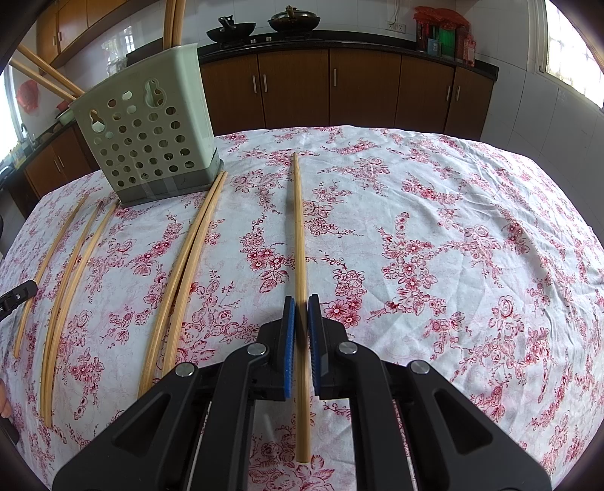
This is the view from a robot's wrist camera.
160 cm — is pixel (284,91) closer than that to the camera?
yes
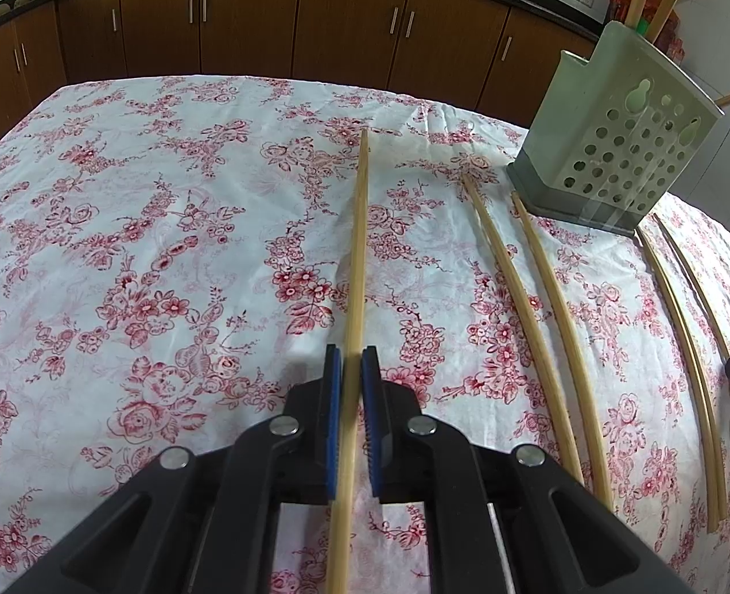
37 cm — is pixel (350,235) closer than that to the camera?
yes
